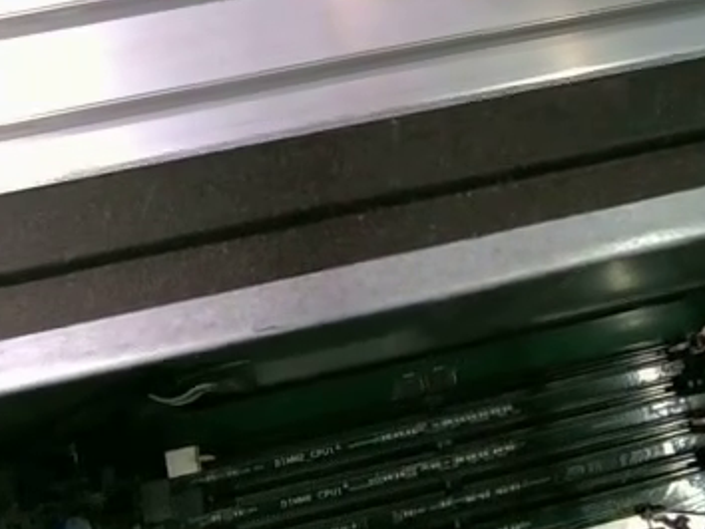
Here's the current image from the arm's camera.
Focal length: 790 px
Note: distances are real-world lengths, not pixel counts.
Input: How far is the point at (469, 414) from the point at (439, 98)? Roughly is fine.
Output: Roughly 108 mm in a straight line.
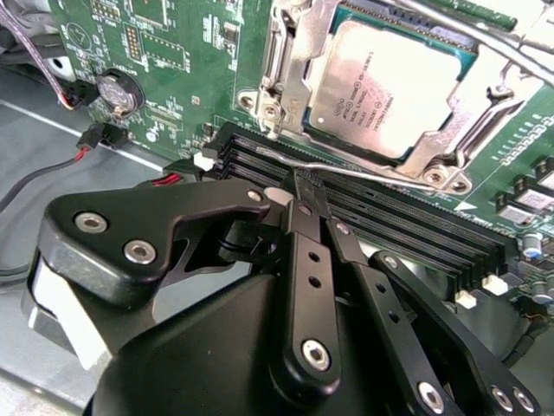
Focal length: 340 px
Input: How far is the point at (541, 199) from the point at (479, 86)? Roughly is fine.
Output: Roughly 52 mm in a straight line.
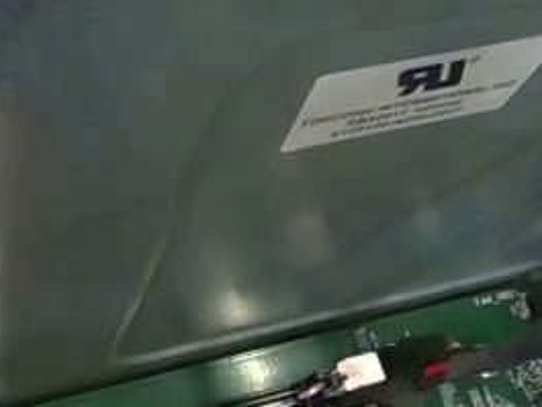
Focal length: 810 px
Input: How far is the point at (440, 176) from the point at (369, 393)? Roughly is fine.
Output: Roughly 67 mm in a straight line.
